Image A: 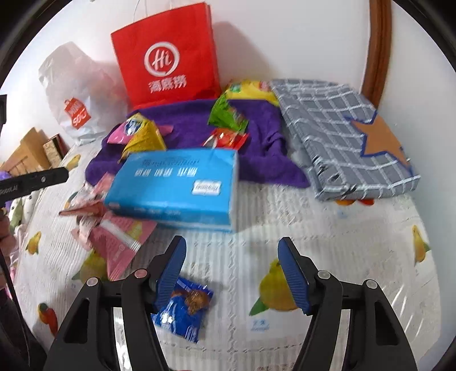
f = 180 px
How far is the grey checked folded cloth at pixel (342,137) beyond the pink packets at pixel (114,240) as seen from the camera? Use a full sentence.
The camera's distance to the grey checked folded cloth at pixel (342,137) is greater than its distance to the pink packets at pixel (114,240) by 11.7 cm.
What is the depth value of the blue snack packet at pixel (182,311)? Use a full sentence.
The blue snack packet at pixel (182,311) is at a depth of 12.7 cm.
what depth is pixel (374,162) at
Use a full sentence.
The depth of pixel (374,162) is 23.0 cm.
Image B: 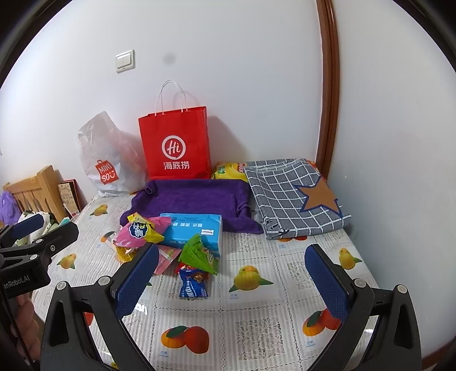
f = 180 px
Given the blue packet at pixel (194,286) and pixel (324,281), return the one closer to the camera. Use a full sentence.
Out of the blue packet at pixel (194,286) and pixel (324,281), closest to the camera is pixel (324,281).
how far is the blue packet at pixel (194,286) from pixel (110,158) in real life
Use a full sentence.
A straight line from pixel (110,158) to the blue packet at pixel (194,286) would be 48.9 cm long.
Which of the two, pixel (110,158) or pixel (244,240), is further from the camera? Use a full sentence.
Of pixel (110,158) and pixel (244,240), the more remote from the camera is pixel (110,158).
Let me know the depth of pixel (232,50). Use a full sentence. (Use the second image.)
Relative to the camera, pixel (232,50) sits at a depth of 47.2 cm.
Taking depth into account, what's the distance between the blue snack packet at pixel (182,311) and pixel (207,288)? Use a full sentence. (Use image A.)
Taking depth into account, the blue snack packet at pixel (182,311) and pixel (207,288) are 3.8 cm apart.
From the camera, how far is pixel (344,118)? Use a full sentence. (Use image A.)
Judging by eye, pixel (344,118) is 30.0 cm from the camera.
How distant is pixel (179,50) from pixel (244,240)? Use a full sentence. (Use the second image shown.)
The distance of pixel (244,240) from pixel (179,50) is about 66.9 cm.
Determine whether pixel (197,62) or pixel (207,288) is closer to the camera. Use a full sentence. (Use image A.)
From the camera's viewpoint, the closer of pixel (197,62) and pixel (207,288) is pixel (207,288).
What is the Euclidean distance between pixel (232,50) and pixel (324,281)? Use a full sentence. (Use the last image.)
A straight line from pixel (232,50) to pixel (324,281) would be 68.6 cm long.
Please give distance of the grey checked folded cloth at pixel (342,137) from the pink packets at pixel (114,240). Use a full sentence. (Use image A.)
Measured in 3D, the distance from the grey checked folded cloth at pixel (342,137) to the pink packets at pixel (114,240) is 37.9 cm.
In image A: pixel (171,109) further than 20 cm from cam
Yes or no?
Yes
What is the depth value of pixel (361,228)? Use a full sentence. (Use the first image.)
The estimated depth of pixel (361,228) from the camera is 18.3 cm.
